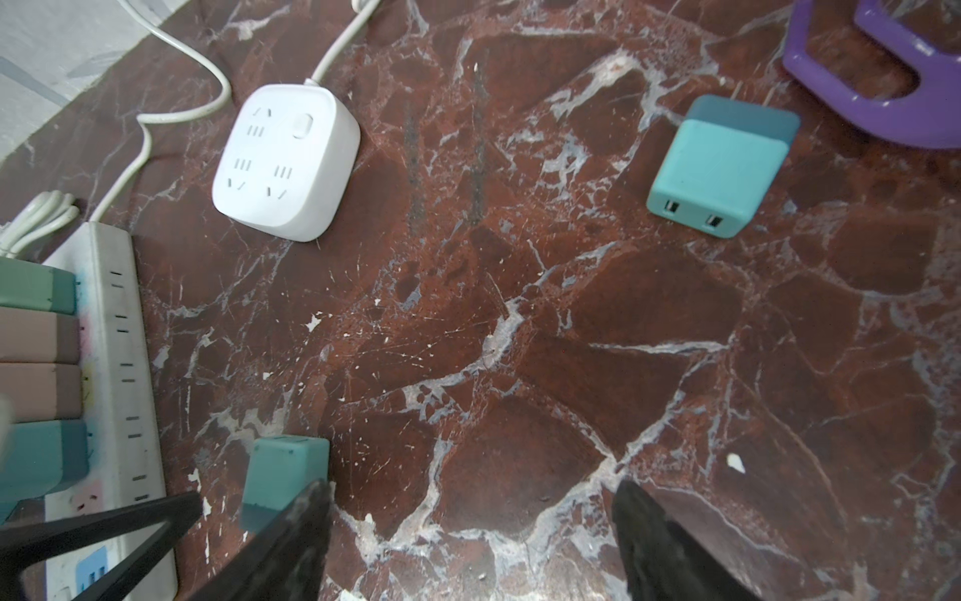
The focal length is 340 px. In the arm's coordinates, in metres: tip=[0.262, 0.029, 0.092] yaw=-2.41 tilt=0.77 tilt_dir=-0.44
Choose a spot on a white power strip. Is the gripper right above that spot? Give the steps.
White power strip: at (119, 364)
Going straight down, the gripper lands at: (523, 445)
Offset right in the picture ≈ -0.310 m
Offset up in the picture ≈ 0.045 m
Picture right, in the arm's axes = (cos(yaw), sin(yaw)) = (cos(-2.41), sin(-2.41)) = (-0.744, -0.668)
Picture up, in the arm's axes = (-sin(yaw), cos(yaw)) = (0.668, -0.744)
Move = offset right × picture right + offset up × picture up = -0.310 × (-0.744, -0.668) + 0.045 × (0.668, -0.744) = (0.261, 0.174) m
Target = tip + move = (0.262, 0.029) + (0.261, 0.174) = (0.523, 0.203) m
Distance to move = √(0.261² + 0.174²) = 0.314 m
Lined up (within 0.02 m)? 0.314 ≥ 0.02, so no
